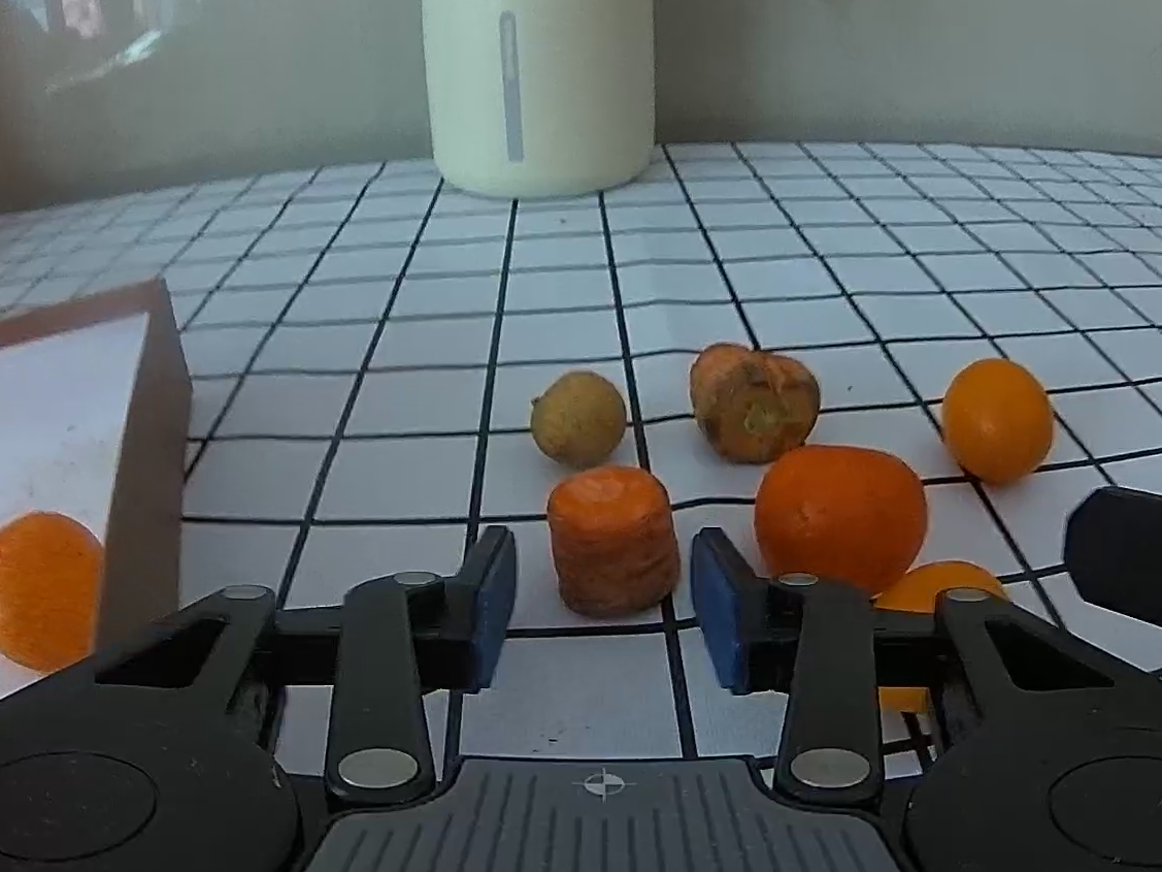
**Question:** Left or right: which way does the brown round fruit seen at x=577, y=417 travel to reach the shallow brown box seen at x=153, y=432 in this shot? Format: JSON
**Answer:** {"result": "left"}

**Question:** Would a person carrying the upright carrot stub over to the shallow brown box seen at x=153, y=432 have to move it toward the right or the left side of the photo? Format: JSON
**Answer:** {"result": "left"}

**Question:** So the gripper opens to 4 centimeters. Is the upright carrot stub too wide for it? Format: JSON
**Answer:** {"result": false}

